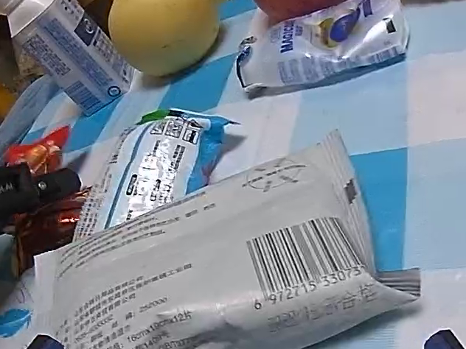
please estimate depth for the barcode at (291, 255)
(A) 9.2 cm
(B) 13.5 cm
(B) 13.5 cm
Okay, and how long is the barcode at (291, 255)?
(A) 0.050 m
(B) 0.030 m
(B) 0.030 m
